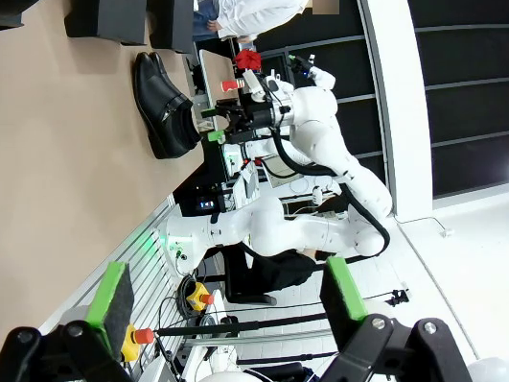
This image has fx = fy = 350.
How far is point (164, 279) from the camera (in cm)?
107.8
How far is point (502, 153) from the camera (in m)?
3.499
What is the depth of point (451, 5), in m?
3.156
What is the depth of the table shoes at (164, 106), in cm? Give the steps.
Actual span ≈ 26.7 cm
Endpoints: (146, 52), (182, 155)
Span in the image = √((182 − 146)² + (155 − 52)²) = 109 px
Distance from the camera = focal length × actual span / span in the image = 350 × 26.7 / 109 = 85.7 cm
